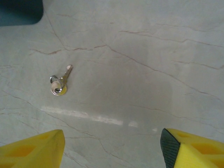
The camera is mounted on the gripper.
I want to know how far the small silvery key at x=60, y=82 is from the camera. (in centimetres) 12.4
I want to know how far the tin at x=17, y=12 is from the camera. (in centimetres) 9.3
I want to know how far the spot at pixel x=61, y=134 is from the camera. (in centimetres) 8.9
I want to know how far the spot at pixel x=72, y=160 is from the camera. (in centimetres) 14.1
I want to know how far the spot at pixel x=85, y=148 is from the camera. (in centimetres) 13.6
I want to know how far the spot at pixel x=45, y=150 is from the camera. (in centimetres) 7.0
